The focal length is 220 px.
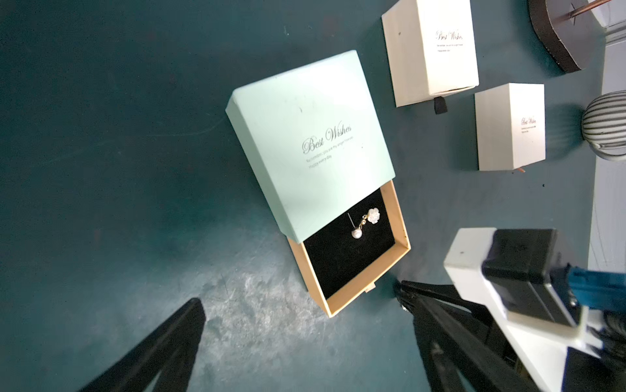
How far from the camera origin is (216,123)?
0.142 m

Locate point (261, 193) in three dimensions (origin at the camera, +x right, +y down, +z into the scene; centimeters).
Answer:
(-3.5, 0.1, 15.7)

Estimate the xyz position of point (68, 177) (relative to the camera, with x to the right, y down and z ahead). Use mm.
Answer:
(-124, -7, 112)

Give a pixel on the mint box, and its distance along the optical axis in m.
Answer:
(312, 136), 0.131 m

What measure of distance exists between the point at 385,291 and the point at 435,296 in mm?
45

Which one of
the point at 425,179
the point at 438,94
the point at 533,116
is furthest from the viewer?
the point at 533,116

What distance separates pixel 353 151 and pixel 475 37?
262 millimetres

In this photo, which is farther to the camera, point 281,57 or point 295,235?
point 281,57

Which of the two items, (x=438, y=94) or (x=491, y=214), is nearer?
(x=438, y=94)

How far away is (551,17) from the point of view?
0.319 m

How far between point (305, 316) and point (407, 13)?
246mm

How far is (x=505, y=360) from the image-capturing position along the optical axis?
0.134 metres

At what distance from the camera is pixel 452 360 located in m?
0.073

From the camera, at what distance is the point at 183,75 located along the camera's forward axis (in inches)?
5.23

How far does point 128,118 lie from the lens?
0.399 feet

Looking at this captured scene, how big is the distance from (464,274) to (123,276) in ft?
0.612

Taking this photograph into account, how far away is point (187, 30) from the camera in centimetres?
13.3

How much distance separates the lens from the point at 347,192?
14.5 cm
